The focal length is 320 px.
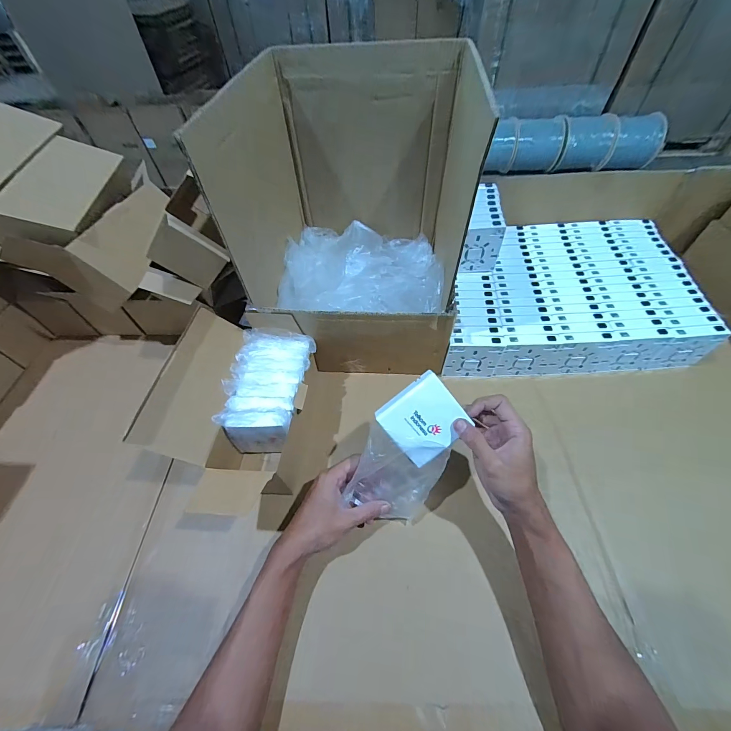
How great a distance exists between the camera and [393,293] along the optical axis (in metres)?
0.518

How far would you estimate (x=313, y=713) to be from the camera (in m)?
0.331

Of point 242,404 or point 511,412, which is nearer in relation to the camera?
point 511,412

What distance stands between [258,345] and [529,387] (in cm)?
44.8

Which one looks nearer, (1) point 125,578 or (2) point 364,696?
(2) point 364,696

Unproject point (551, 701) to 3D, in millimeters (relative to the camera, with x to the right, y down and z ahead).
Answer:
(183, 330, 318)

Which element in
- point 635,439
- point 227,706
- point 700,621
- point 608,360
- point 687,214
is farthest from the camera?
point 687,214

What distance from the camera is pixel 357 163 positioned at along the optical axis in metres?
0.578

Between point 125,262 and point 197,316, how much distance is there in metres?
0.176

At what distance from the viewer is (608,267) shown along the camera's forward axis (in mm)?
595

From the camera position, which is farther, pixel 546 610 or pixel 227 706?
pixel 546 610

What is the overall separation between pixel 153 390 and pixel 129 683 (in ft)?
1.020

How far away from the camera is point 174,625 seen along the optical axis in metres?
0.375

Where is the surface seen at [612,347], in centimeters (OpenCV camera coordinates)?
(38.9, -2.9, 50.8)

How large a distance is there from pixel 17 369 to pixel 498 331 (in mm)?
850

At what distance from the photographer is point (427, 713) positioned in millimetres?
327

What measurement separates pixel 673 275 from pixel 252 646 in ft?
2.714

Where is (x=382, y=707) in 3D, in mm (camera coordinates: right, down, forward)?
(18, 355, 335)

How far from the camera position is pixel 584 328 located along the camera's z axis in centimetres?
51.3

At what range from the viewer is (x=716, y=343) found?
0.501 metres

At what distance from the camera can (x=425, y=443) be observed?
379 millimetres

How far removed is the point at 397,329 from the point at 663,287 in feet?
1.585

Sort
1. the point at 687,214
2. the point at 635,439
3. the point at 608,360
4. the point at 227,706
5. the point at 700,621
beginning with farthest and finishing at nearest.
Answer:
the point at 687,214
the point at 608,360
the point at 635,439
the point at 700,621
the point at 227,706
